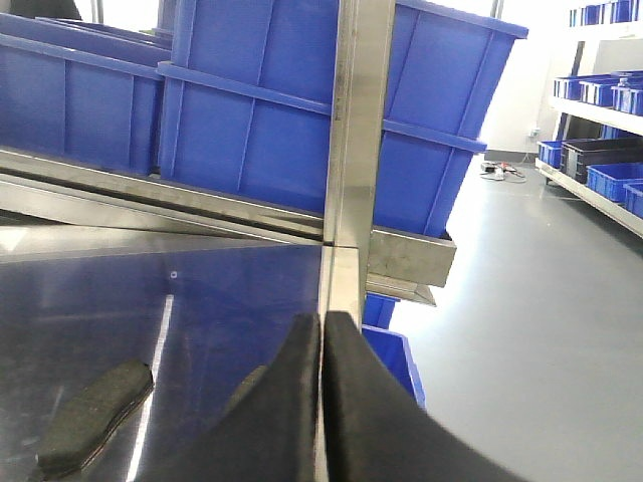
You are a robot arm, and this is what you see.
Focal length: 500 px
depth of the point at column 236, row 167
74.0 cm.
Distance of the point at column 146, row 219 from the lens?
67.2 cm.
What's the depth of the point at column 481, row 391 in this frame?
181.1 cm.
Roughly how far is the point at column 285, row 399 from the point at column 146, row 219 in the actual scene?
63.7 cm.
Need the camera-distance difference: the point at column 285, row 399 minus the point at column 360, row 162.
-55.6 cm.
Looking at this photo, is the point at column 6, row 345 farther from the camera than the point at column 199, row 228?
Nope.
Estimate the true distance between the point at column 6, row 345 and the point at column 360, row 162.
42.2 cm.
